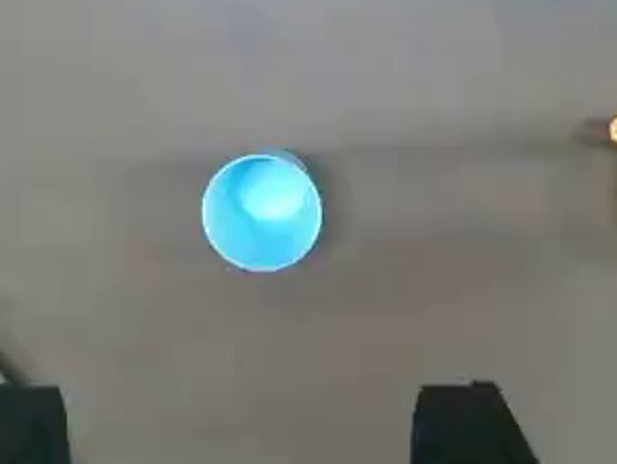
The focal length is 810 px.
(1) Where in the image can you see the blue IKEA cup?
Solution: (258, 210)
(2) What depth does the camera see the spot at pixel (126, 155) at?
Solution: About 595mm
(3) How far is the spot at pixel (298, 341) away from the spot at pixel (289, 421)?
Solution: About 67mm
